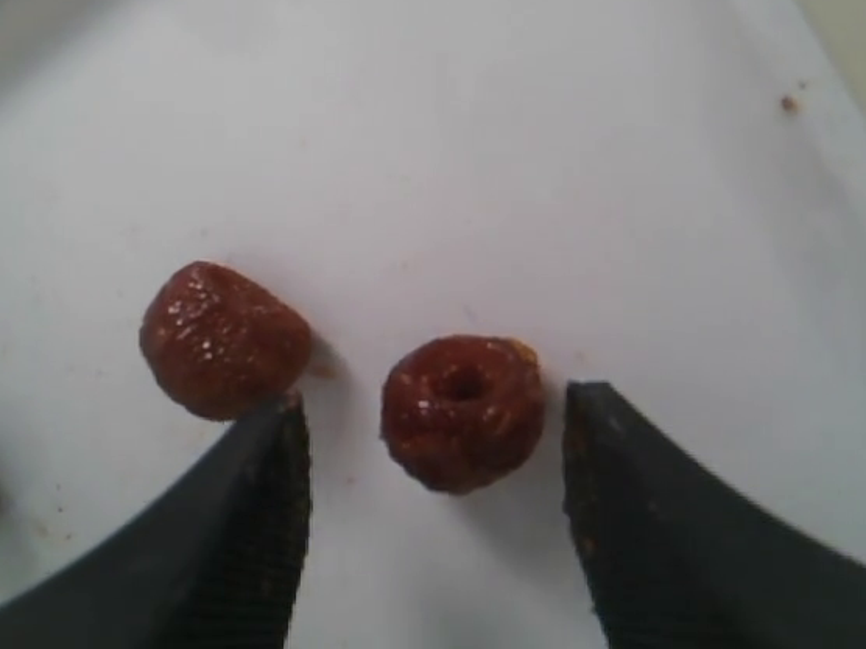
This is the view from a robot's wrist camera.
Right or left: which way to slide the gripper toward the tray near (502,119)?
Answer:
right
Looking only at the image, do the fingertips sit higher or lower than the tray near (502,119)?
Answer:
lower
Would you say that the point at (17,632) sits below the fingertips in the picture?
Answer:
yes
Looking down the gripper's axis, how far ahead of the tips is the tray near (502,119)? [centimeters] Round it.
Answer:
around 3 cm
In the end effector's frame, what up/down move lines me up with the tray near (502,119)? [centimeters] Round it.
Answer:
up by 5 cm
